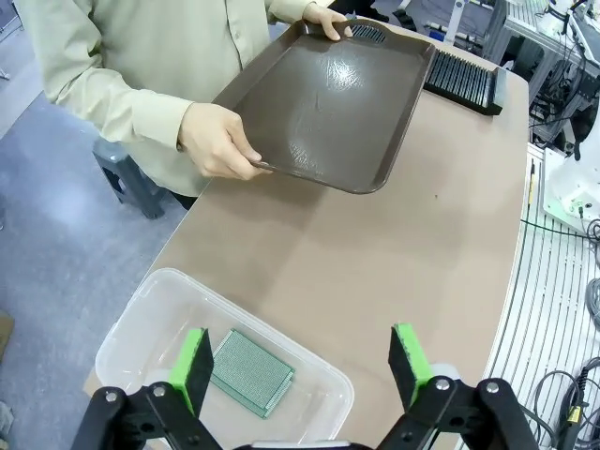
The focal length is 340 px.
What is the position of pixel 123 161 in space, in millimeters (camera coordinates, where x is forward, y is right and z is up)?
(1270, -746, 283)

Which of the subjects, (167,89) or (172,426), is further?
(167,89)

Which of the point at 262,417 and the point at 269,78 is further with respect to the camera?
the point at 269,78

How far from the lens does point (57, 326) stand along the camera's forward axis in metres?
1.343

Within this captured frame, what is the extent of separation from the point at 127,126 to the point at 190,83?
16.1cm

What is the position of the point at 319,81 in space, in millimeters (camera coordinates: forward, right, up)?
(520, 30, 243)

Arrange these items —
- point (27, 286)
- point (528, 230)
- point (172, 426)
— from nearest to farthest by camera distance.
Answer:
1. point (172, 426)
2. point (528, 230)
3. point (27, 286)

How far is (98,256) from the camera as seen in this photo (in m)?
1.510

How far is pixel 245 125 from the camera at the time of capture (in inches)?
19.36

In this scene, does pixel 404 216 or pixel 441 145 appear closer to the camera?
pixel 404 216

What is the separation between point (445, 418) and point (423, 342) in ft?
1.485

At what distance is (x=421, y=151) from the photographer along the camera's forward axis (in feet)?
2.156

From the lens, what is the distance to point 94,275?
1.463 metres

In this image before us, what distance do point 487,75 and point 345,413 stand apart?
2.846 ft

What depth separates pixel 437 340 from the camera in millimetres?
495

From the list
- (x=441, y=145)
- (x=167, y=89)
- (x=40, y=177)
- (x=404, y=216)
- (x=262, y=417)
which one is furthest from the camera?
(x=40, y=177)

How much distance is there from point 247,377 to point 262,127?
375mm

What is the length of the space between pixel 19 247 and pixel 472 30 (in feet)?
12.558

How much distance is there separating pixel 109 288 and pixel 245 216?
1.209m

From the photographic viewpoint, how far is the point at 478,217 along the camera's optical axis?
1.934ft

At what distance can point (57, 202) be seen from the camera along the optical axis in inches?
65.87

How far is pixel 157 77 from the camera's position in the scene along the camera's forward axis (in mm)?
477

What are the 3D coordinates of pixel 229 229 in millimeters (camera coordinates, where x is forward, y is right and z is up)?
(590, -127, 0)
